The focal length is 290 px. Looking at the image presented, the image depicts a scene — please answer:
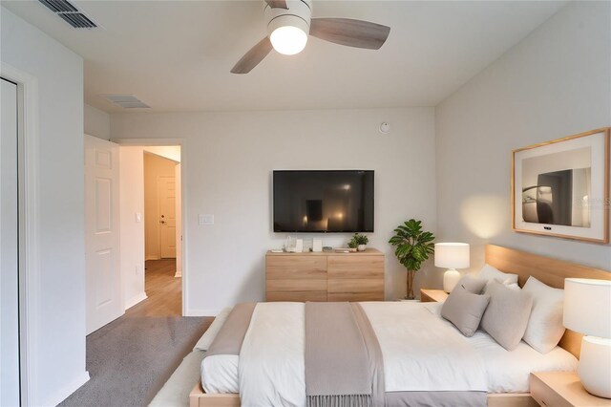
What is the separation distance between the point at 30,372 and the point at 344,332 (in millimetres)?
2105

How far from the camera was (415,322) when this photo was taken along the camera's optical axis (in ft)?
6.95

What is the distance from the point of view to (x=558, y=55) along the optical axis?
188 cm

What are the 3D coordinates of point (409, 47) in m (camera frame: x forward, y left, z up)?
(2.30, -0.82, 1.24)

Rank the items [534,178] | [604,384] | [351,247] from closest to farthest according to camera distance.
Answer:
[604,384]
[534,178]
[351,247]

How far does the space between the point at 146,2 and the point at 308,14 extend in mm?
1022

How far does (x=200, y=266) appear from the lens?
384 cm

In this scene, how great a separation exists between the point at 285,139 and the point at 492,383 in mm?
3176

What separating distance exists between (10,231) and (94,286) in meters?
1.77

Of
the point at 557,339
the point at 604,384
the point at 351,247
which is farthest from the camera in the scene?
the point at 351,247

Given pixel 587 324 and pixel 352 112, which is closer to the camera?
pixel 587 324

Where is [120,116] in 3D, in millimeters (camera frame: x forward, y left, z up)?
(3885, 2477, 1171)

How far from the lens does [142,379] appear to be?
95.1 inches

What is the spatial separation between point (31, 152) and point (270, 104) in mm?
2349

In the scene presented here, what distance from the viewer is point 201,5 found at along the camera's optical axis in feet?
5.90

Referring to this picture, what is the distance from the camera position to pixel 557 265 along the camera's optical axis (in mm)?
1849

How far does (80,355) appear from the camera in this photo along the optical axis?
2365 millimetres

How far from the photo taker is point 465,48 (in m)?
2.33

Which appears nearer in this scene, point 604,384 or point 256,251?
point 604,384

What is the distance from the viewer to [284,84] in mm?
3000

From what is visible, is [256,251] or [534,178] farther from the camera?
[256,251]

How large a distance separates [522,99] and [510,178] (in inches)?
23.8

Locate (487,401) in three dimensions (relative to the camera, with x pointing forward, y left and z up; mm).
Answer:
(1623, -1019, -1110)
